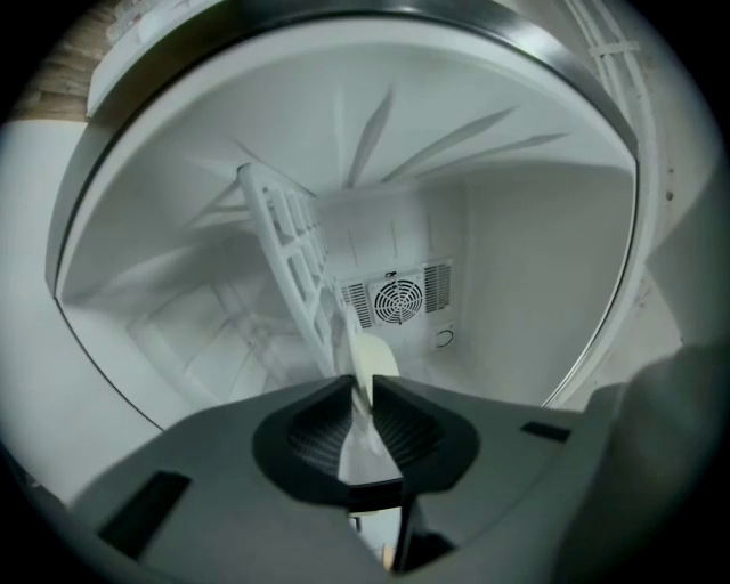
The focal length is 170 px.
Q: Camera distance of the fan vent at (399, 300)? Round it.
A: ~10in
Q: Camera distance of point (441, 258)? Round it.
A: ~10in
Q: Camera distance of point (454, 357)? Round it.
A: ~13in
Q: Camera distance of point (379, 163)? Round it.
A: ~4in
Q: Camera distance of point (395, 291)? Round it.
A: ~10in
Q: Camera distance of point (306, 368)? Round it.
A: ~13in
